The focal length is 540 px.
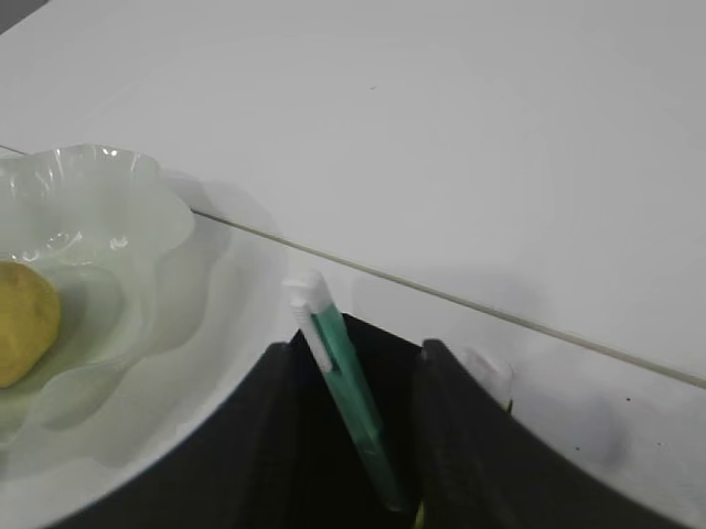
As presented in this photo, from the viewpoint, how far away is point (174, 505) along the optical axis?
6.3cm

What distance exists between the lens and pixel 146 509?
0.205 ft

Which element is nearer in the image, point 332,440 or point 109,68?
point 332,440

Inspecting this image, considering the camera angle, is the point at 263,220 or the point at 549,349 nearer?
the point at 549,349

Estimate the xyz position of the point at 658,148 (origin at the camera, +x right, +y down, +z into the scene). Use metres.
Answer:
(0.198, -0.062, 0.358)

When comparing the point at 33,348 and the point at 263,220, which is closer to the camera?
the point at 33,348

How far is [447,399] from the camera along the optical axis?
0.090 metres

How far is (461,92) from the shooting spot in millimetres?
435

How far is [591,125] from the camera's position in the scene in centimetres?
38.3

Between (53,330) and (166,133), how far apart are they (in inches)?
8.34

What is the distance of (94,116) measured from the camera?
51.0 cm

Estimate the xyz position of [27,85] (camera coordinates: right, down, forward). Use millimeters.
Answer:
(-345, -166, 574)

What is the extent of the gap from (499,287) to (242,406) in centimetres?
24.3

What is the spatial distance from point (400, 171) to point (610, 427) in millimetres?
211

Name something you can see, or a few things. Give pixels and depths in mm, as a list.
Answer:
- knife (343,376): 192 mm

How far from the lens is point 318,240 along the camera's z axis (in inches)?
14.09

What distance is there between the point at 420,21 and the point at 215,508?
519mm

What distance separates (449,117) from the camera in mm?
417
